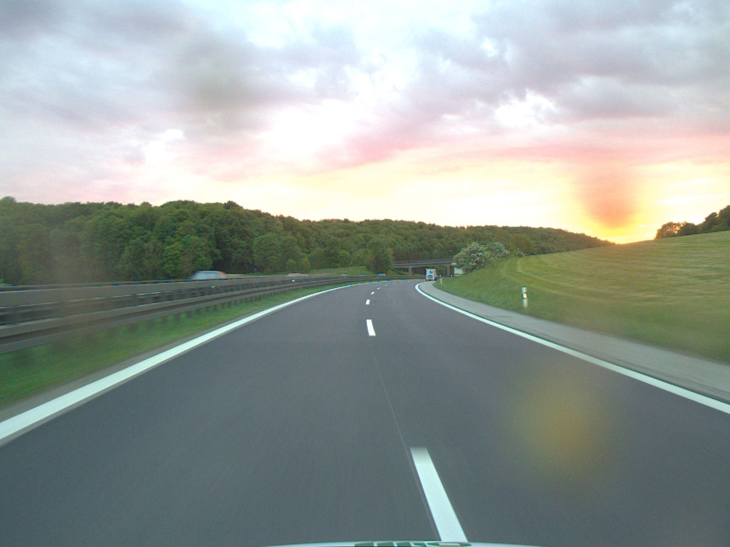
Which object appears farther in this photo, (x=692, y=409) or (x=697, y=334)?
(x=697, y=334)

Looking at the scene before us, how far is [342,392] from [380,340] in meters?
7.24

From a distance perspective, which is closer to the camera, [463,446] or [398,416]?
[463,446]

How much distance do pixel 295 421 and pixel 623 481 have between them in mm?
3417

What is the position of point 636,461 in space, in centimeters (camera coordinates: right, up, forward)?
(225, -149, 608)

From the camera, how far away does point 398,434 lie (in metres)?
7.04

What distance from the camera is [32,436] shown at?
674 centimetres

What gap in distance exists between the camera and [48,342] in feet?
33.7

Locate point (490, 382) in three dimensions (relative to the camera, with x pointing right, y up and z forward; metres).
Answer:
(1.78, -1.47, 10.46)

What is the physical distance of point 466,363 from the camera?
1260 cm

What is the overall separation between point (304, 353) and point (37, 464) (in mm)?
8173

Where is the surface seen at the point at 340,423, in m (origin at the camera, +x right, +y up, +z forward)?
(-0.25, -1.45, 7.51)

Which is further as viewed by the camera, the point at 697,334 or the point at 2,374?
the point at 697,334

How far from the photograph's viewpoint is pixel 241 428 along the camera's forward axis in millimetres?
7246

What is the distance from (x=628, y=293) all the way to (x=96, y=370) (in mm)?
35429

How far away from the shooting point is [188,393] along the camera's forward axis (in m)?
9.20

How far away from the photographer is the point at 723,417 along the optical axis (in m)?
8.05

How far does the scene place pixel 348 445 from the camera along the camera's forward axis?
656 cm

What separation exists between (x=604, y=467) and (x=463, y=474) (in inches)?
46.1

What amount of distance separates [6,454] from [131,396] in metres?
2.72

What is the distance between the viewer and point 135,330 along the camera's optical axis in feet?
51.8

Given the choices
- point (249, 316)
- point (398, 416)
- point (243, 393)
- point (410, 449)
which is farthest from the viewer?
point (249, 316)

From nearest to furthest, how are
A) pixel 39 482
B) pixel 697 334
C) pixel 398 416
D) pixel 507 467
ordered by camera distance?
pixel 39 482
pixel 507 467
pixel 398 416
pixel 697 334
